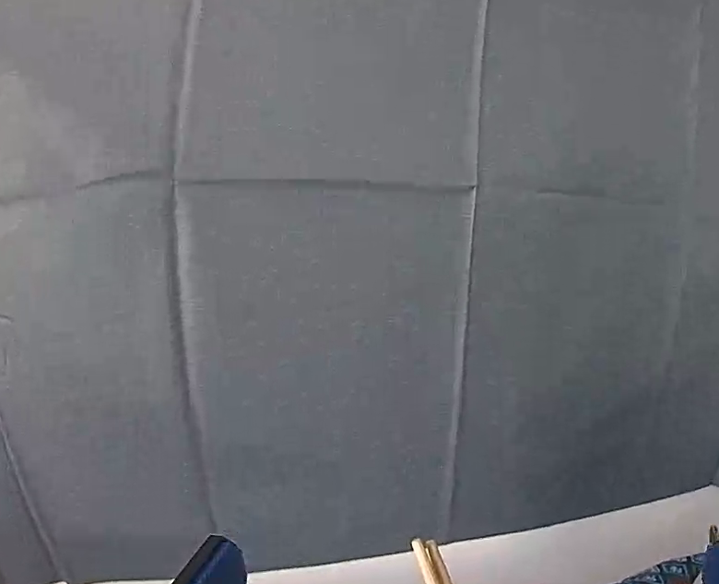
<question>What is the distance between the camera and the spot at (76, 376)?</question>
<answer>36.4 cm</answer>
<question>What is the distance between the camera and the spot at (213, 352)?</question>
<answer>38.2 cm</answer>
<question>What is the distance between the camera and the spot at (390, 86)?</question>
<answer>37.2 cm</answer>
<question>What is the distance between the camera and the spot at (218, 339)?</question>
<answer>38.1 cm</answer>
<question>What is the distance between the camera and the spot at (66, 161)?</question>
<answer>33.6 cm</answer>
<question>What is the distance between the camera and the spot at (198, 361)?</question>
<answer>38.1 cm</answer>
